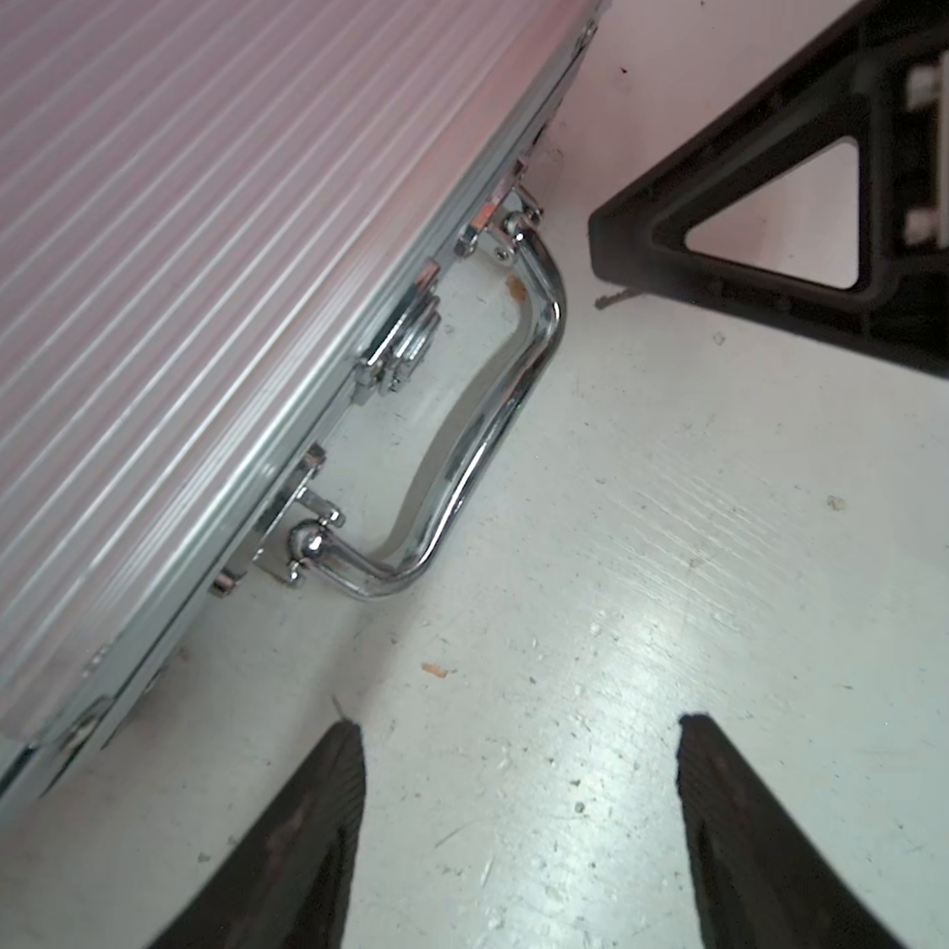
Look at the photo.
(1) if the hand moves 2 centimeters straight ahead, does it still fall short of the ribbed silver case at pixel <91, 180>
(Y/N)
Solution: Y.
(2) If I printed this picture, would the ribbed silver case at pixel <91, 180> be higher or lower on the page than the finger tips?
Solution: Higher.
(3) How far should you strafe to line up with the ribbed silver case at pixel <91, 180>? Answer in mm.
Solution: Left by 71 millimeters.
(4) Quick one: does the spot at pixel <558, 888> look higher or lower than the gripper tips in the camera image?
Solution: Lower.
